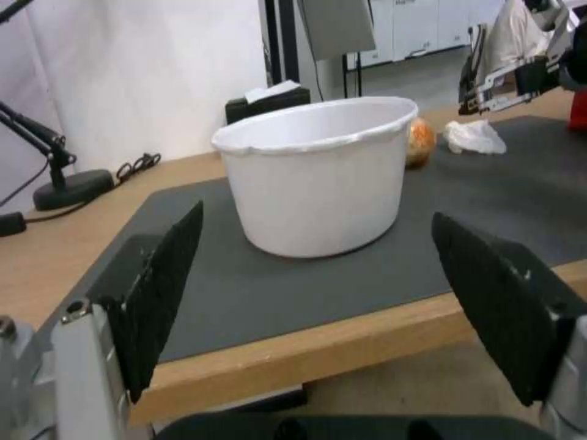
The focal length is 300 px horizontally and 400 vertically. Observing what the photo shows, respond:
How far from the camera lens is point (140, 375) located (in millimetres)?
83

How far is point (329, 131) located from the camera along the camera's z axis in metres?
0.438

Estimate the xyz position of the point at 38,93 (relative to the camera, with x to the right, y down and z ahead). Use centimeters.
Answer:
(-59.2, -22.1, 67.8)

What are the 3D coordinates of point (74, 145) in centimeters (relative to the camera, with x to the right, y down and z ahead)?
(-56.2, -14.5, 75.3)

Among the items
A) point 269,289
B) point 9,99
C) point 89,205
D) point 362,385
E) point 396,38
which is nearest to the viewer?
point 269,289

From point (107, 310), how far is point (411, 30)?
3196 millimetres

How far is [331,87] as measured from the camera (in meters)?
2.855

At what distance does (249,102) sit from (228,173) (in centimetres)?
38.9

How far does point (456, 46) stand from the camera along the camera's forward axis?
9.331ft

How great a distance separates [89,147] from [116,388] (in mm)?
855

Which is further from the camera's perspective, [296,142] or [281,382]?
[296,142]

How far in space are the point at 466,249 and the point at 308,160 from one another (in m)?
0.158

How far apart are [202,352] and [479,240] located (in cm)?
20.0

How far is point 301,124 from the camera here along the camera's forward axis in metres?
0.439

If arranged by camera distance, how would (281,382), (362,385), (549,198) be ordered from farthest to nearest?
(362,385) → (549,198) → (281,382)

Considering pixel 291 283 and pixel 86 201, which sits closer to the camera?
pixel 291 283

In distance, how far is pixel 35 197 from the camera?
0.577m

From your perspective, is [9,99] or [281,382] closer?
[281,382]

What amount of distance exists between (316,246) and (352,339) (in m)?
0.082

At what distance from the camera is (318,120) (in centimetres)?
43.8

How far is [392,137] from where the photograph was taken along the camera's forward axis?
0.270 meters

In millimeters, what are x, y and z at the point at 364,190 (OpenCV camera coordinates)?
(65, -21, 276)

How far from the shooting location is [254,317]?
0.251 metres
